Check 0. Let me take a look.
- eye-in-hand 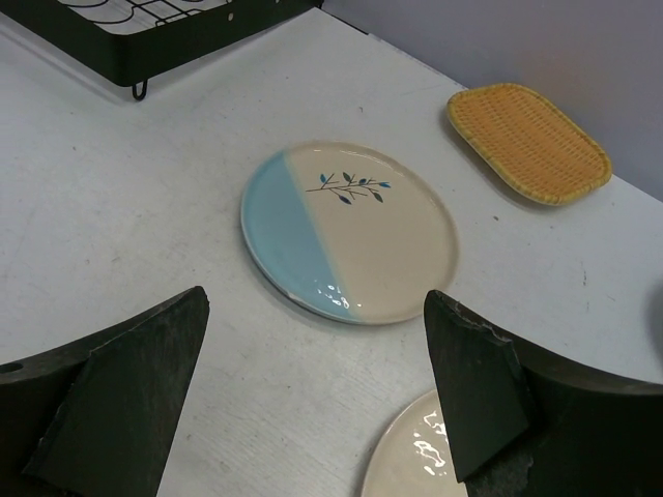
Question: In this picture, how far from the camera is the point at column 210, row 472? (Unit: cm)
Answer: 24.8 centimeters

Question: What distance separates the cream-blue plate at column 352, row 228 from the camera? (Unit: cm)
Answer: 37.7 centimeters

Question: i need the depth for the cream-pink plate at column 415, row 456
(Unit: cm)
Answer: 27.7 centimeters

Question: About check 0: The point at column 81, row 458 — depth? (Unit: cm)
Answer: 7.6 centimeters

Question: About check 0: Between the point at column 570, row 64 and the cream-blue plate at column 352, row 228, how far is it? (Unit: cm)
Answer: 41.0 centimeters

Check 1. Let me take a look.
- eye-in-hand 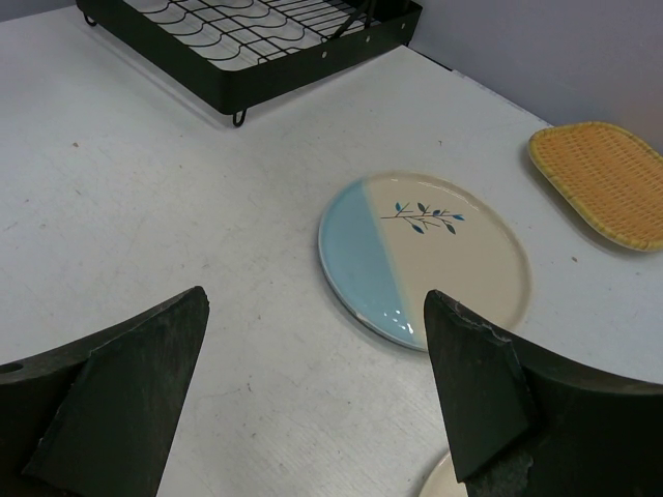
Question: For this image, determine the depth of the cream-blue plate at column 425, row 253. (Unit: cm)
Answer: 38.9 centimeters

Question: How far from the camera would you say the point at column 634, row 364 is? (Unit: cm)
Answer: 36.4 centimeters

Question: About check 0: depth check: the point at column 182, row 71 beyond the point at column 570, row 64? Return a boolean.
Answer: False

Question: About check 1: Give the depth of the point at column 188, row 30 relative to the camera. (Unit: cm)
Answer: 53.8 centimeters

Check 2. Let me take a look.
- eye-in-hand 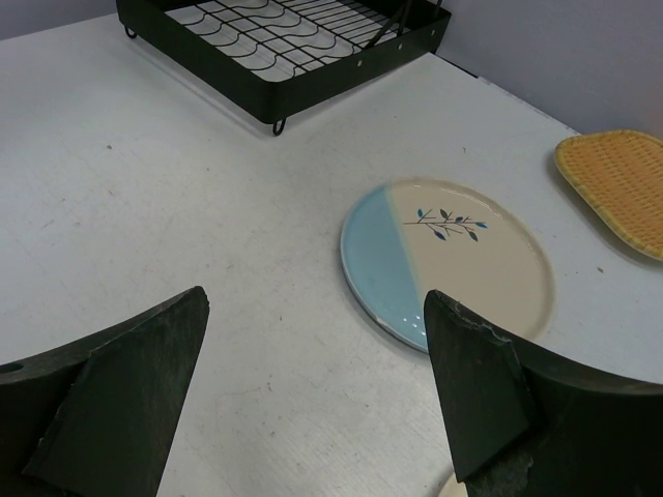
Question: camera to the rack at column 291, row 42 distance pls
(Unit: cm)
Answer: 57.4 centimeters

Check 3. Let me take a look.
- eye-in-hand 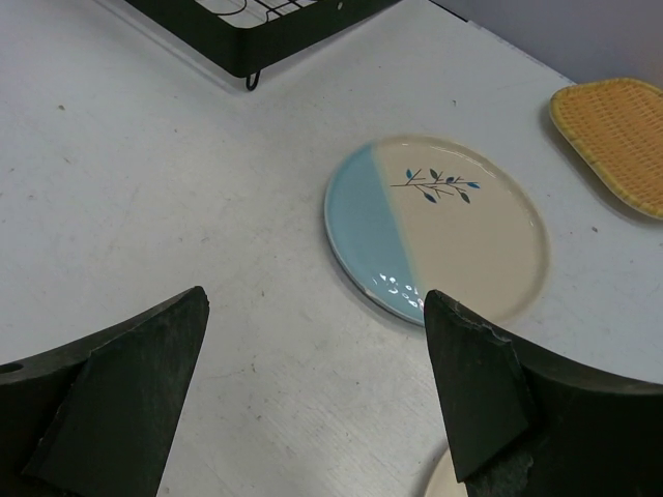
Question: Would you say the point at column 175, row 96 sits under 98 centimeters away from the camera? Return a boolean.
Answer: True

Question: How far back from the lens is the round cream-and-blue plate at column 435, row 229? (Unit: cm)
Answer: 36.3 centimeters

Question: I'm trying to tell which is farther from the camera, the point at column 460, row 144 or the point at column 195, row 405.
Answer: The point at column 460, row 144

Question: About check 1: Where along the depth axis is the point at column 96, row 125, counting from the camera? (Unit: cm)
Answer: 42.3 centimeters

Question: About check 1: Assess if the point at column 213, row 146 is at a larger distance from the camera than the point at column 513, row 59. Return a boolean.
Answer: False

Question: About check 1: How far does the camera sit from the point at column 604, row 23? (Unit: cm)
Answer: 50.7 centimeters

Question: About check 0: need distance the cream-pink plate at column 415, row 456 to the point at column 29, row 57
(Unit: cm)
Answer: 51.1 centimeters

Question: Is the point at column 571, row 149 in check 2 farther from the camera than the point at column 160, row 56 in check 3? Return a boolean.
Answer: True

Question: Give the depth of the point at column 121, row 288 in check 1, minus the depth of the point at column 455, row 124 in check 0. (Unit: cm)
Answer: -16.9 centimeters

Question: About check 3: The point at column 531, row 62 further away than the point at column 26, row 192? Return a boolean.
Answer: True

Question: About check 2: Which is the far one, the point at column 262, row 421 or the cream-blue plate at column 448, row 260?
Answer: The cream-blue plate at column 448, row 260

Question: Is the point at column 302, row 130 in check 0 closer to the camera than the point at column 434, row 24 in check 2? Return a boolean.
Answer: True

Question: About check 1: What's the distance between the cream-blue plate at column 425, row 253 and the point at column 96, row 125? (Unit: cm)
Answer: 36.5 centimeters

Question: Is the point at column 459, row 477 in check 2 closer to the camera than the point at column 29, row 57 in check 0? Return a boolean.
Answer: True

